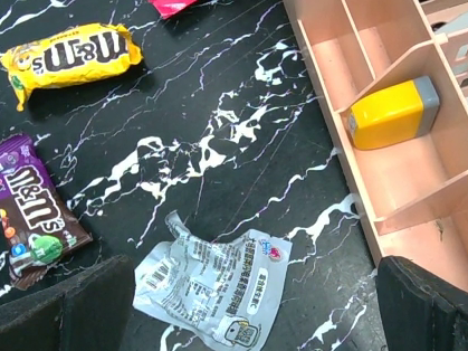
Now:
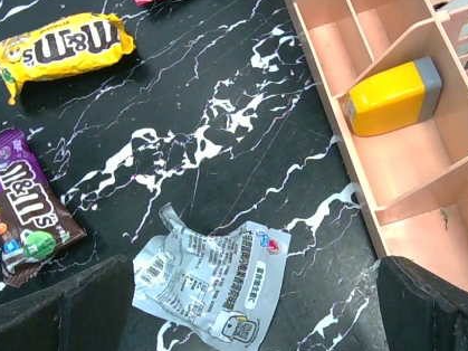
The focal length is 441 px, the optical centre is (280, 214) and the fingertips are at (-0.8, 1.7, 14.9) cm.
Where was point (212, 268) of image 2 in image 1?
[216, 274]
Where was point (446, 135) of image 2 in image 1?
[442, 151]
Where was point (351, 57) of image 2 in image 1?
[352, 72]
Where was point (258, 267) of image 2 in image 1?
[260, 274]
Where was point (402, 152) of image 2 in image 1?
[401, 166]
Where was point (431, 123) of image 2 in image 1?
[428, 138]
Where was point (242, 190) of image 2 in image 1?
[245, 199]
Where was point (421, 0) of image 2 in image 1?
[420, 21]
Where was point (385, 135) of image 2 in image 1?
[385, 149]
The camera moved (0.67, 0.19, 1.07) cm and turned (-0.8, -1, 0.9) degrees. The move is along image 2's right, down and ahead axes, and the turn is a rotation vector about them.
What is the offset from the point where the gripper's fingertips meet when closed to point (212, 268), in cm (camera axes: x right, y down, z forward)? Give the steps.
In image 1: (216, 274)
Lens distortion: small
With the camera's turn undone = (216, 274) rotated by (0.8, 1, -0.9) degrees = (225, 269)
Parallax in x = 225 - 212 = 13 px
Pixels from centre = 225 - 280 = -55 px
Depth = (focal length * move right - pixels from centre * move ahead) / parallax = (441 * 0.67 - (-55) * 1.07) / 13 = (295.47 - (-58.85)) / 13 = 354.32 / 13 = 27.3 cm
Right of the camera = (x - centre x) * depth / focal length = (212 - 280) * 27.3 / 441 = -4.2 cm
Down from the camera = (y - centre y) * depth / focal length = (268 - 214) * 27.3 / 441 = 3.3 cm
From the fingertips = (right, down, depth) - fingertips = (-4.2, 3.3, 27.3) - (-0.8, 1.7, 14.9) = (-3.4, 1.6, 12.4) cm
Between the fingers? no
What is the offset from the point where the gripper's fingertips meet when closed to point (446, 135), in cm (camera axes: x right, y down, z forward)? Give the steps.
In image 1: (442, 151)
Lens distortion: small
With the camera's turn undone = (442, 151) rotated by (0.8, 1, -0.9) degrees = (450, 142)
Parallax in y = 142 - 135 = 7 px, too small to triangulate
Depth ≈ 27.2 cm
Right of the camera = (x - centre x) * depth / focal length = (446 - 280) * 27.2 / 441 = 10.2 cm
Down from the camera = (y - centre y) * depth / focal length = (135 - 214) * 27.2 / 441 = -4.9 cm
From the fingertips = (right, down, depth) - fingertips = (10.2, -4.9, 27.2) - (-0.8, 1.7, 14.9) = (11.0, -6.6, 12.3) cm
Between the fingers? no
